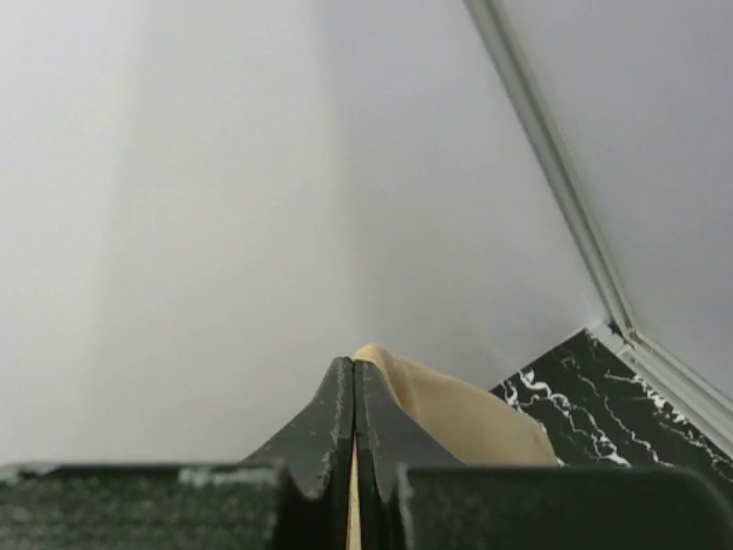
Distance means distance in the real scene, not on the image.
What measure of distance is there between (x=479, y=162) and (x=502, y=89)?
0.294 feet

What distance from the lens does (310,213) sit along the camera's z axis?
0.666 meters

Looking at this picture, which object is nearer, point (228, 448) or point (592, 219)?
point (592, 219)

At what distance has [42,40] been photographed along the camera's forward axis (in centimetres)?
51.7

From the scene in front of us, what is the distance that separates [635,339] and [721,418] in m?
0.196

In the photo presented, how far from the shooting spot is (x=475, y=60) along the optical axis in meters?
0.636

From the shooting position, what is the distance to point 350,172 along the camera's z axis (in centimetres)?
65.7

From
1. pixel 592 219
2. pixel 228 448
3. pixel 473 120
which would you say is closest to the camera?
pixel 473 120

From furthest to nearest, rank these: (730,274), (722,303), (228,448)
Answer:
(228,448)
(722,303)
(730,274)

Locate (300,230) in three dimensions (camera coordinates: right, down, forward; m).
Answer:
(-0.081, -0.055, 0.672)

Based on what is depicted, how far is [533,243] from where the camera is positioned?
77.1 cm

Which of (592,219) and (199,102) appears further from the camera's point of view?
(592,219)

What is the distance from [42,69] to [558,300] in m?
0.719

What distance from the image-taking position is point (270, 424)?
2.613ft

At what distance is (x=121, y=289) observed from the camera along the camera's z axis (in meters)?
0.645

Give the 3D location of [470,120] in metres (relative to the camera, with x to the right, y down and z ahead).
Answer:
(0.126, -0.186, 0.667)

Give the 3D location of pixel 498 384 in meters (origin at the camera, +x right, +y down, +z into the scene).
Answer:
(0.215, 0.180, 0.877)

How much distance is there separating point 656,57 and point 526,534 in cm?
48.5

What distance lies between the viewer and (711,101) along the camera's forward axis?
1.307ft

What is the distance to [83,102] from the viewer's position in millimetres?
549

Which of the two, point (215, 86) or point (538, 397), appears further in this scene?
point (538, 397)

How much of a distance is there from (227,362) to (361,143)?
0.340 meters

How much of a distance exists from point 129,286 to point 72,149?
0.550 ft
